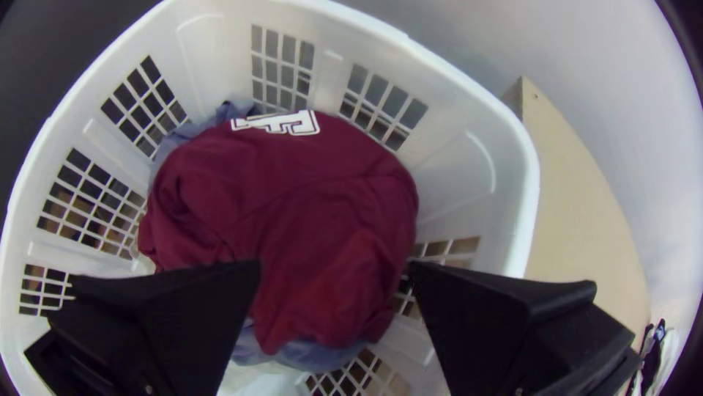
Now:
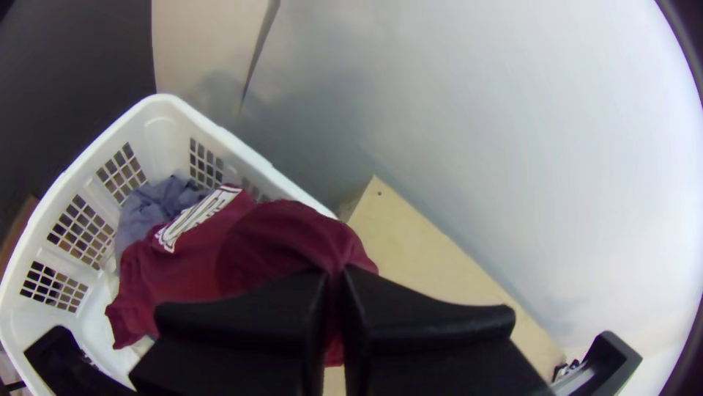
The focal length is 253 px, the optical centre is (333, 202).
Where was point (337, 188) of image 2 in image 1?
hidden
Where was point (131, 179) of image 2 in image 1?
[162, 116]
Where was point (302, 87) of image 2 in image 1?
out of view
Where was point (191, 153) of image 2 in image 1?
[254, 56]
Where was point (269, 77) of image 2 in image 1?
out of view
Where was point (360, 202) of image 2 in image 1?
[524, 104]
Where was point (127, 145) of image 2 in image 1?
[148, 60]
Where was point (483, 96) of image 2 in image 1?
out of view
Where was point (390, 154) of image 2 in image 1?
[513, 59]
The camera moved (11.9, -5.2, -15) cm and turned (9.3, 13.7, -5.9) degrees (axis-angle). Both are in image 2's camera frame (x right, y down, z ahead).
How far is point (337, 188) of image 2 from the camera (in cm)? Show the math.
Match in image 1: hidden, so can't triangulate
Depth by eye ≈ 72.7 cm
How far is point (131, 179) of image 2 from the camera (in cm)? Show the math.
Match in image 1: (162, 116)
Lens distortion: too large to triangulate
Depth by eye ≈ 36.0 cm
